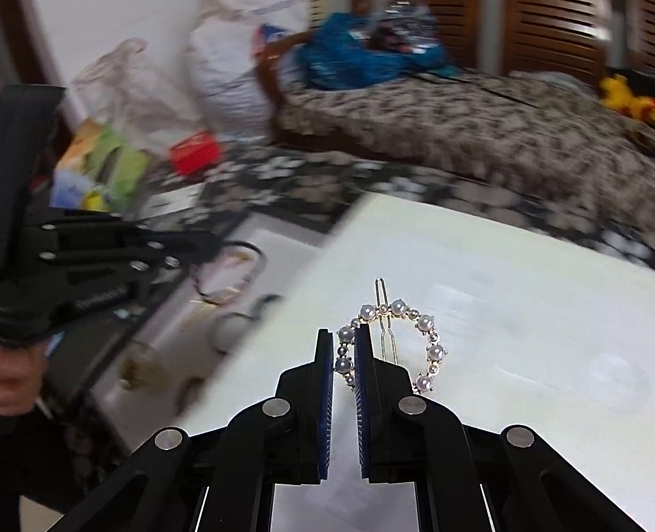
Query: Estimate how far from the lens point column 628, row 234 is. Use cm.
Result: 30.7
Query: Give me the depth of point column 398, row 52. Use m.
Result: 1.032
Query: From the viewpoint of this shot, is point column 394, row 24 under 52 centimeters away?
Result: No
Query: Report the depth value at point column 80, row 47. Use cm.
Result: 85.9
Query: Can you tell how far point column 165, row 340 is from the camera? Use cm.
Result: 34.7
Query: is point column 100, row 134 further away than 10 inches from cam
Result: Yes
